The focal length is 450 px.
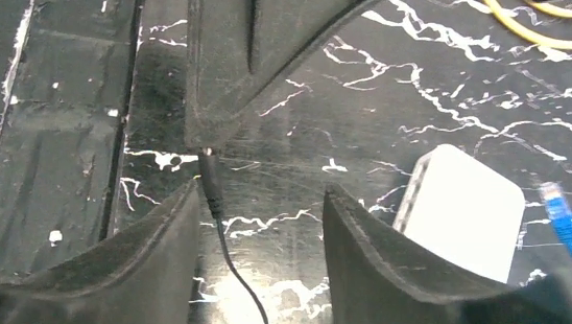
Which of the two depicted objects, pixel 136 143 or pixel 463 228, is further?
pixel 463 228

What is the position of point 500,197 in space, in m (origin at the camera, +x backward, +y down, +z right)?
(-0.300, 0.022, 0.139)

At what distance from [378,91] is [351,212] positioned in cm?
22.7

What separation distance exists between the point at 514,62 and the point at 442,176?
0.512 ft

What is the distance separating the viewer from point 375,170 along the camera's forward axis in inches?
12.06

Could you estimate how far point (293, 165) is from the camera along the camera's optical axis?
28.9 cm

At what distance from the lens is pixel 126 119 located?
26.8cm

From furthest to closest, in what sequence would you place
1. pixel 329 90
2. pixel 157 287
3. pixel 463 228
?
pixel 329 90
pixel 463 228
pixel 157 287

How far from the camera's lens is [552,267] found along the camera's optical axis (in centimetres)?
32.5

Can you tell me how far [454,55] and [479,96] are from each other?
0.038 meters

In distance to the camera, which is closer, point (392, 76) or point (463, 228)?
point (463, 228)

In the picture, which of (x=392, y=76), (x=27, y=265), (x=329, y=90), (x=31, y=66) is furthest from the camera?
(x=392, y=76)

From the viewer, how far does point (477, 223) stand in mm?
289

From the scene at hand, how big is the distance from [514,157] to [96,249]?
1.084 feet

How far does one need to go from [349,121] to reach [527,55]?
189 millimetres

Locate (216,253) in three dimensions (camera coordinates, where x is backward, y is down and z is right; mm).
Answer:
(-258, 51, -40)

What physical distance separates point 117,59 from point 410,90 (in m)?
0.208

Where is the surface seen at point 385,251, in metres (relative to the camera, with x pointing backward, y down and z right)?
(-0.091, 0.017, 0.019)

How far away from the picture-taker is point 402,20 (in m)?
0.357

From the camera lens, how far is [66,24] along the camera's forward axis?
0.274m

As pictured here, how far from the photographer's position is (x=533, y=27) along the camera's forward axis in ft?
1.317

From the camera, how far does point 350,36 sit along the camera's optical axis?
33.6cm

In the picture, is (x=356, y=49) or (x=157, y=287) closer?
(x=157, y=287)
